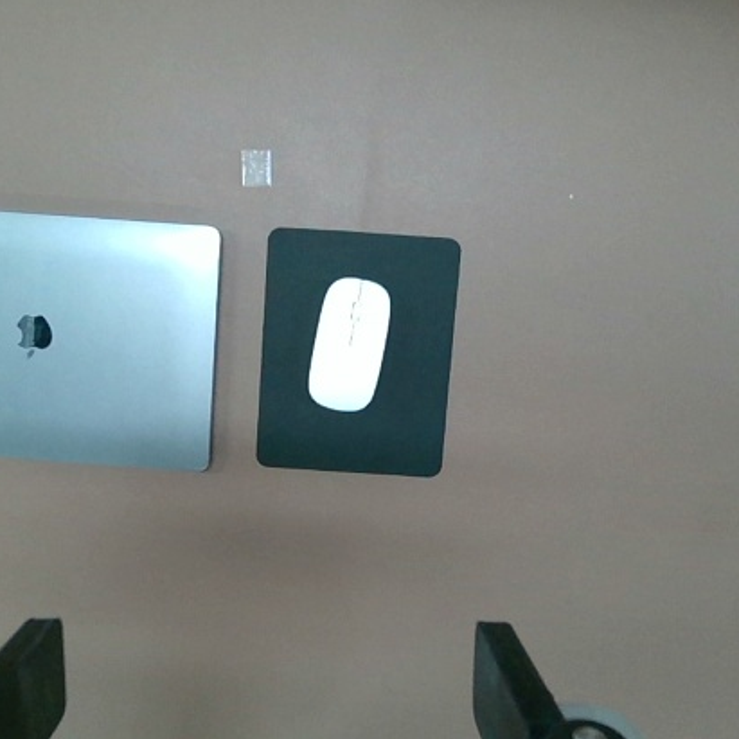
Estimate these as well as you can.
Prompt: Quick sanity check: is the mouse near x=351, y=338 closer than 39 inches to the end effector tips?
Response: yes

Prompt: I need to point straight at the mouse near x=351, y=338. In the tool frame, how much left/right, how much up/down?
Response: 1.6 inches right, 2.1 inches up

